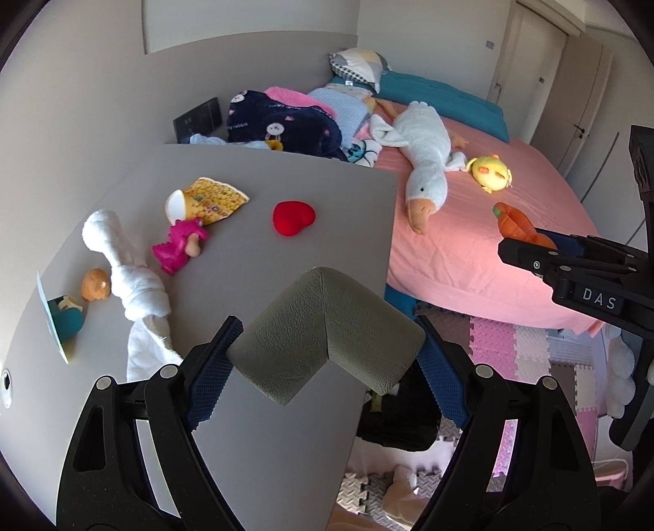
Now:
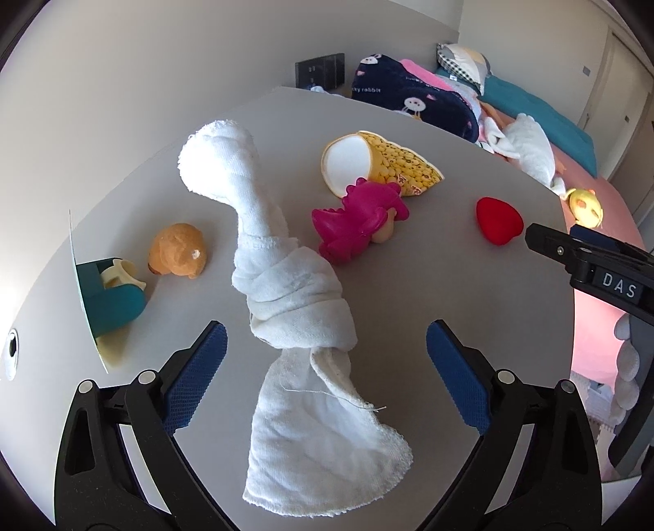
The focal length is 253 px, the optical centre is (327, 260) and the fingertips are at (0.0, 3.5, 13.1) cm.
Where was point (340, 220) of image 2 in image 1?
[167, 248]
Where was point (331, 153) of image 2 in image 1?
[168, 203]
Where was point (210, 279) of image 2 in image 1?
[114, 297]
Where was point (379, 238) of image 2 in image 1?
[191, 254]
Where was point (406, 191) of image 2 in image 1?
[214, 218]
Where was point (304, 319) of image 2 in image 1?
[137, 301]
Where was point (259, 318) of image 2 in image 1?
[124, 307]
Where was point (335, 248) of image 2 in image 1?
[164, 265]
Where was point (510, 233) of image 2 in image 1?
[301, 224]
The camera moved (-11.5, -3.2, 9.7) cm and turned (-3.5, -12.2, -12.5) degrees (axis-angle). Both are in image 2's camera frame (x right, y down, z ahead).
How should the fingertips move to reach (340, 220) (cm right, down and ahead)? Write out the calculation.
Match in image 1: (167, 248)
Lens distortion: too large to triangulate
Depth: about 14.8 cm
Right of the camera = (x - centre x) * depth / focal length = (340 - 327) * 14.8 / 253 = 0.8 cm
Down from the camera = (y - centre y) * depth / focal length = (220 - 260) * 14.8 / 253 = -2.3 cm
Offset = (right, down, depth) - fingertips = (0.8, -2.3, 14.8) - (0.0, 3.5, 13.1) = (0.8, -5.8, 1.7) cm
If I closed now, would that point be between the fingertips? no
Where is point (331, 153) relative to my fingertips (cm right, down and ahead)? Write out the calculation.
Match in image 1: (168, 203)
Lens distortion: too large to triangulate
Depth: about 18.6 cm
Right of the camera: about 0.3 cm
Down from the camera: about -8.4 cm
Offset = (right, down, depth) - fingertips = (0.3, -8.4, 18.6) - (0.0, 3.5, 13.1) = (0.3, -11.9, 5.5) cm
If I closed now, would that point be between the fingertips? no
